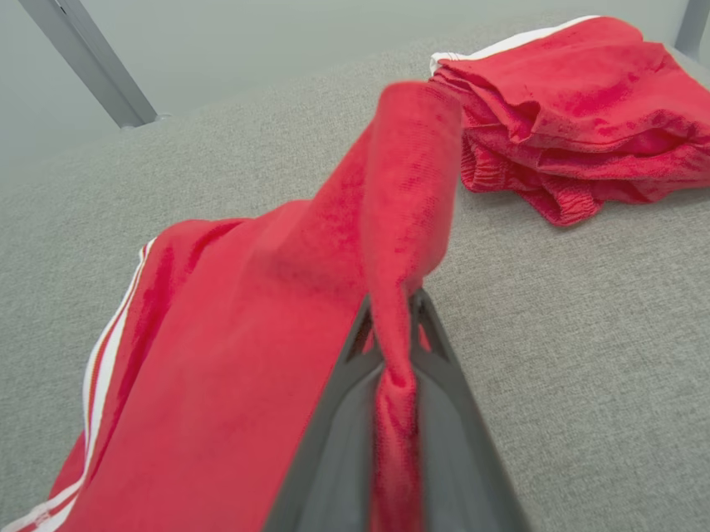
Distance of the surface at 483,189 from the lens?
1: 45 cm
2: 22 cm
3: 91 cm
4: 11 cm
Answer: 2
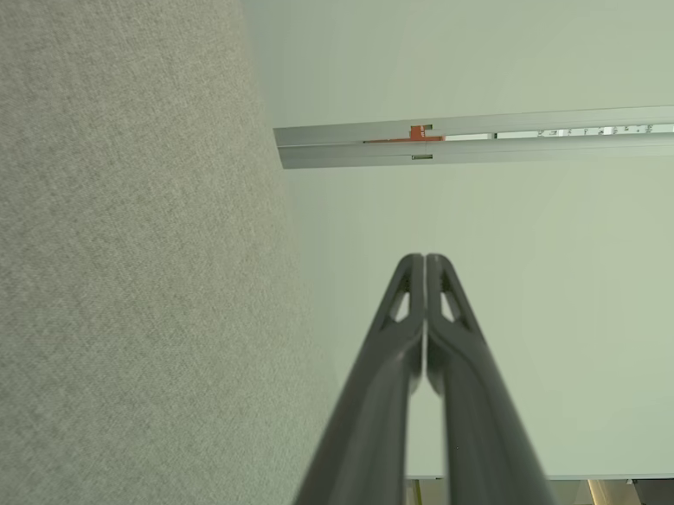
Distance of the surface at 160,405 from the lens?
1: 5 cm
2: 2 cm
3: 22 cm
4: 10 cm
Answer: 3
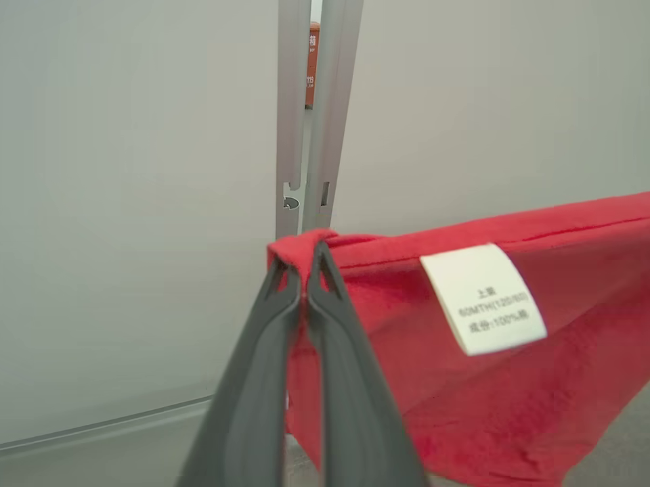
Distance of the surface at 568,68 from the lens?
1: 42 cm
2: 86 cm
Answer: 1
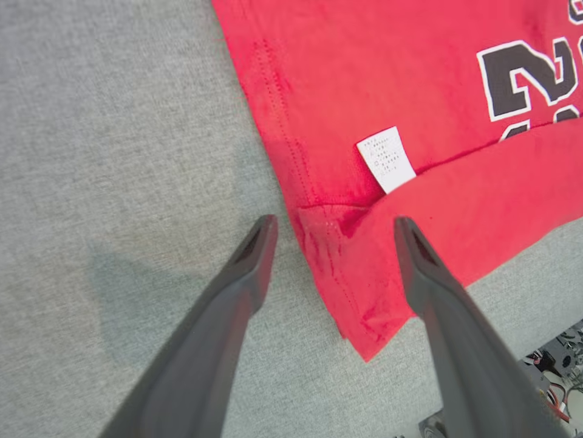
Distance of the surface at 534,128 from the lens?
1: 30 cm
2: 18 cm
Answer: 2
